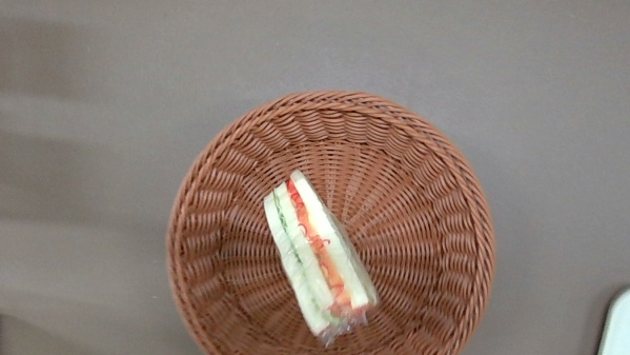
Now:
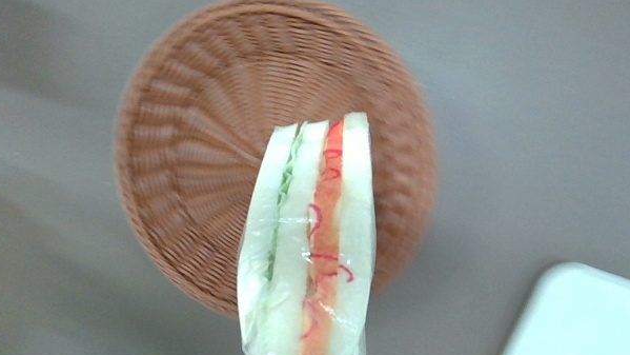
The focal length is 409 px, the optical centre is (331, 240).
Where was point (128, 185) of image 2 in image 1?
[186, 298]
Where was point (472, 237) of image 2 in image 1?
[531, 278]
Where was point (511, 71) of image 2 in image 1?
[533, 116]
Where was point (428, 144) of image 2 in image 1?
[479, 202]
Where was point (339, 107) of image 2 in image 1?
[378, 181]
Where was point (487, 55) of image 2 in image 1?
[507, 106]
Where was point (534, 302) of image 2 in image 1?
[608, 331]
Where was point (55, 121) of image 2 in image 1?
[97, 247]
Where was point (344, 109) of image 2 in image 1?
[383, 181]
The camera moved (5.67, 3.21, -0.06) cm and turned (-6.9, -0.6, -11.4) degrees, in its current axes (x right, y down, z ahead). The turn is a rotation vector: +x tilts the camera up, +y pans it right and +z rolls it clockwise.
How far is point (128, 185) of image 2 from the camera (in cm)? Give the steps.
Same point in image 1: (186, 298)
Lens distortion: small
Corrected for the turn = (186, 298) rotated by (6.9, 0.6, 11.4) degrees = (188, 220)
Disparity in x = 188 - 128 = 60 px
Pixels from centre = 188 - 331 = -143 px
Depth = (focal length * move right - pixels from centre * move ahead) / disparity = (409 * 5.67 - (-143) * (-0.06)) / 60 = (2319.03 - 8.58) / 60 = 2310.45 / 60 = 38.5 cm
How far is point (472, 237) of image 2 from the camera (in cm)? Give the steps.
Same point in image 1: (531, 278)
Lens distortion: small
Corrected for the turn = (531, 278) rotated by (6.9, 0.6, 11.4) degrees = (528, 268)
Disparity in x = 528 - 472 = 56 px
Pixels from centre = 528 - 331 = 197 px
Depth = (focal length * move right - pixels from centre * move ahead) / disparity = (409 * 5.67 - 197 * (-0.06)) / 56 = (2319.03 - (-11.82)) / 56 = 2330.85 / 56 = 41.6 cm
